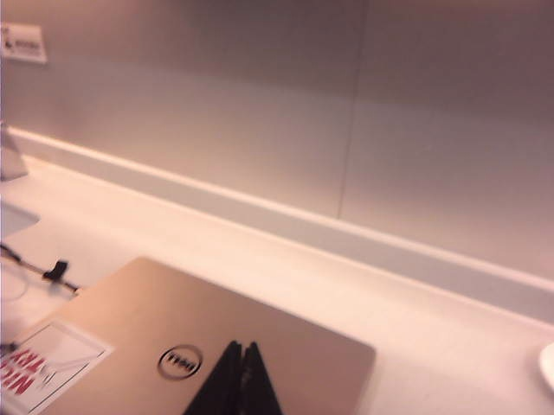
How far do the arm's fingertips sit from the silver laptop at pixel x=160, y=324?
35.5 centimetres in a straight line.
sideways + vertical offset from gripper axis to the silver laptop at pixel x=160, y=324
Shift 12.4 centimetres left and 24.4 centimetres down.
